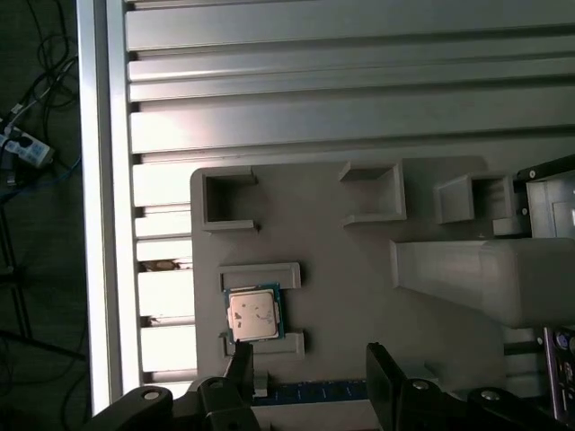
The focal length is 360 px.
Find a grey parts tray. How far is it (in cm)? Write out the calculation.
Pixel: (272, 215)
Endpoints: (343, 162), (351, 378)
Apparent size = √((351 - 343)² + (378 - 162)²) = 216 px
Real size ≈ 15.3 cm
Depth = focal length × real size / apparent size = 360 × 15.3 / 216 = 25.5 cm
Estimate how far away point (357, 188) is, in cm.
25.6
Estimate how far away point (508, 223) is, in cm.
26.3
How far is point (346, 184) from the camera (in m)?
0.256
